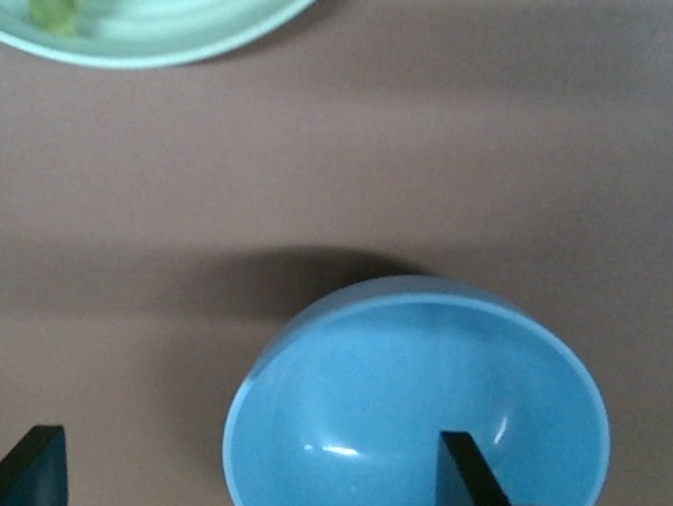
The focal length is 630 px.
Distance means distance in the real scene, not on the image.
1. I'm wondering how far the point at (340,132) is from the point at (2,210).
140 mm
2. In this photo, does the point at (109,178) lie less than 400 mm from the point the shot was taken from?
Yes
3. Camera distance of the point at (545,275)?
262 mm
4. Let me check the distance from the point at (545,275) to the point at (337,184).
93 mm
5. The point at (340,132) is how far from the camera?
237 mm
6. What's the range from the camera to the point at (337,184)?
245 mm
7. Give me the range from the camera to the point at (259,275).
259 mm
